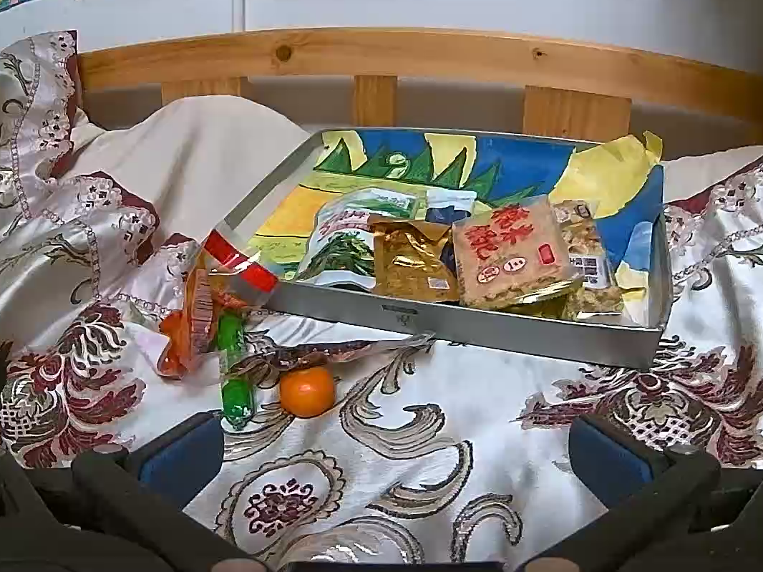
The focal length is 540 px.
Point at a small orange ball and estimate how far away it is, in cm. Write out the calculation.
Position in the image: (304, 391)
Edges: (280, 398), (334, 388)
Span in the image = √((334 − 280)² + (398 − 388)²) = 55 px
True span ≈ 3.2 cm
Depth = focal length × true span / span in the image = 540 × 3.2 / 55 = 31.4 cm
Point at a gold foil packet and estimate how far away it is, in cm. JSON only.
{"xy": [408, 249], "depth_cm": 39.2}
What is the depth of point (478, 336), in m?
0.335
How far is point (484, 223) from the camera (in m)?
0.388
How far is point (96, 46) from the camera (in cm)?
66.2
